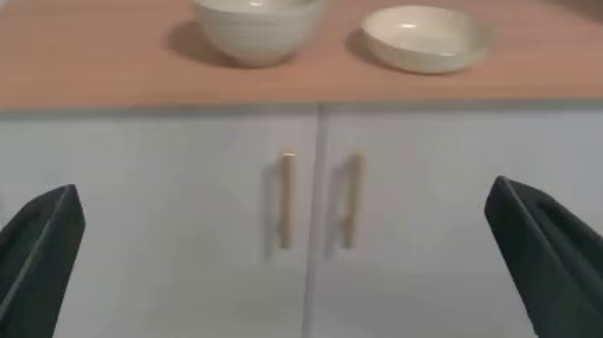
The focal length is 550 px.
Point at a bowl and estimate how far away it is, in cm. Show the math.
Pixel: (260, 16)
Opposite edges: (195, 17), (320, 17)
Size in the image = 320 − 195 = 125 px
True size ≈ 12.4 cm
Distance = focal length × true size ÷ size in the image = 550 × 12.4 ÷ 125 = 54.6 cm
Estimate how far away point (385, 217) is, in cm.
67.9
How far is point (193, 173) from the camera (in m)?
0.624
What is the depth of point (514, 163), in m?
0.629
